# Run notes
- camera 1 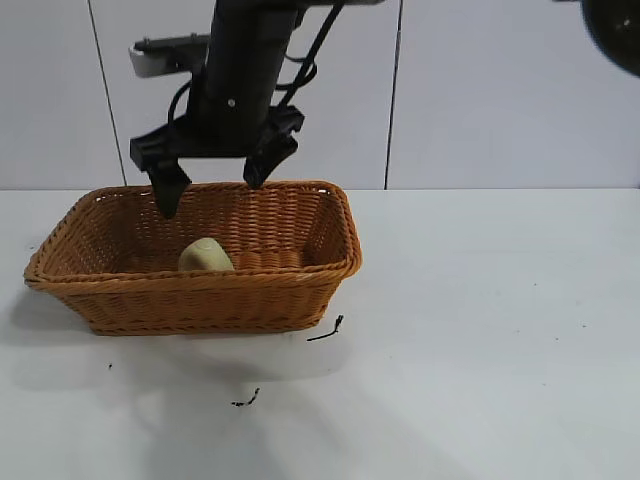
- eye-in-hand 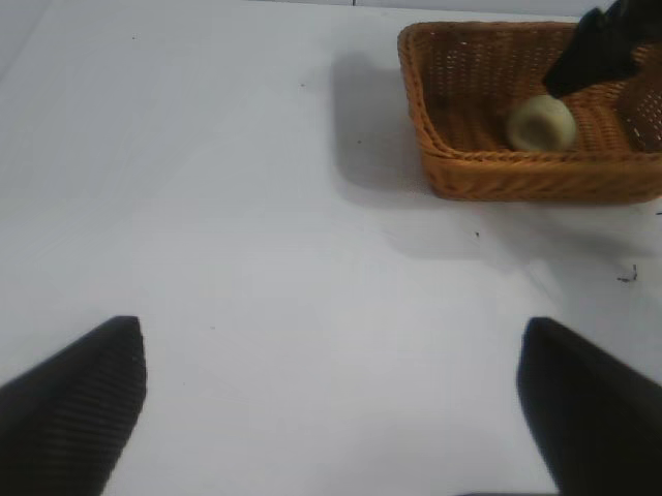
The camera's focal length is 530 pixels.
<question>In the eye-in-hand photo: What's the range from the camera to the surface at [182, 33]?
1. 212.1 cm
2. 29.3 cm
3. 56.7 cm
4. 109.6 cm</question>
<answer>3</answer>
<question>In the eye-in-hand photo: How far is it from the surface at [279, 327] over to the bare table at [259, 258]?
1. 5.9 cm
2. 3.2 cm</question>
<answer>1</answer>
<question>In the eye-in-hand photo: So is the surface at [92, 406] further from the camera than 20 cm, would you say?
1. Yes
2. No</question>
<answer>2</answer>
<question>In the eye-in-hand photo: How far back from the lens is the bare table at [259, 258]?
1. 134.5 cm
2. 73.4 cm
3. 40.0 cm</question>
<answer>3</answer>
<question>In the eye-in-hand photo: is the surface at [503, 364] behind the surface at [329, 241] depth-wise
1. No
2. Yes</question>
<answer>1</answer>
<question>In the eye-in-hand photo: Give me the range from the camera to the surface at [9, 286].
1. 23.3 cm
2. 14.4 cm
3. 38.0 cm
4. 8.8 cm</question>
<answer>3</answer>
